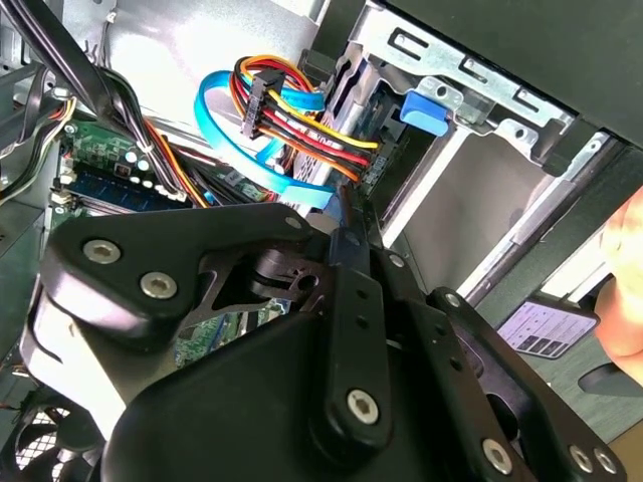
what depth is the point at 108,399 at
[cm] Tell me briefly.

Somewhere near 6.6 cm.

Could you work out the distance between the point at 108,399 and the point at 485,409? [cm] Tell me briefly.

That's roughly 6.8 cm.

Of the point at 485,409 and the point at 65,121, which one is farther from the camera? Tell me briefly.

The point at 65,121.

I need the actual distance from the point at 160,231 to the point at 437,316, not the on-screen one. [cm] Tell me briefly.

6.8 cm or so.

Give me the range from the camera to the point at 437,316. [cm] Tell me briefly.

Depth: 9.8 cm.

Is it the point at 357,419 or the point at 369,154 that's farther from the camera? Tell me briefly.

I'd go with the point at 369,154.

